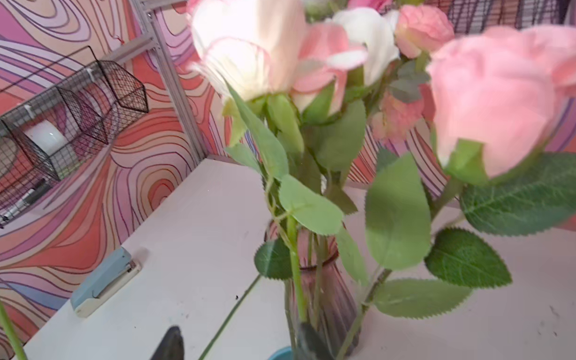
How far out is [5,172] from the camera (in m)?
0.559

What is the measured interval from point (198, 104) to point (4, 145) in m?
0.496

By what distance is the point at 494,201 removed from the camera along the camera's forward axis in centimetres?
18.2

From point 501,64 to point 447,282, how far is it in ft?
0.365

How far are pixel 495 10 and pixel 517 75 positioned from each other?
1.572ft

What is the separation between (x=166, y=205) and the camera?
861 millimetres

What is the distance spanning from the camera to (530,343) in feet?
1.603

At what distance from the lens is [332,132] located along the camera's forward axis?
0.233 metres

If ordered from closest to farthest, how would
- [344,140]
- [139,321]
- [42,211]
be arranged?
1. [344,140]
2. [139,321]
3. [42,211]

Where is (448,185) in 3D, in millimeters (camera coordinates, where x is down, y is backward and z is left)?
(2, -176, -79)

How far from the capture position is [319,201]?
16.0 centimetres

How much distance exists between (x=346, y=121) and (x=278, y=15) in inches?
3.98

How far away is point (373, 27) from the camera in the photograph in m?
0.217

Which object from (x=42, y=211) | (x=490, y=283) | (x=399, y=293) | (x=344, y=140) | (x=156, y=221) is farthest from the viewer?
(x=156, y=221)

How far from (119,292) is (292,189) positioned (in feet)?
2.193

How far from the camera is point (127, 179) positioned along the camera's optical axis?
0.812 m

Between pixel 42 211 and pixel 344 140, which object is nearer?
pixel 344 140

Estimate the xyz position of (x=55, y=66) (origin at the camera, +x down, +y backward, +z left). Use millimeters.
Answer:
(-231, -604, 508)

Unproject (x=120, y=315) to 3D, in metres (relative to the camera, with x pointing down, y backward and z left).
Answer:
(0.261, -0.618, 0.349)

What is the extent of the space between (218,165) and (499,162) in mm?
862

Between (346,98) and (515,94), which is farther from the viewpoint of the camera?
(346,98)

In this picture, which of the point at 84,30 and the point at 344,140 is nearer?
the point at 344,140

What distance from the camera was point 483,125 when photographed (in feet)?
0.453
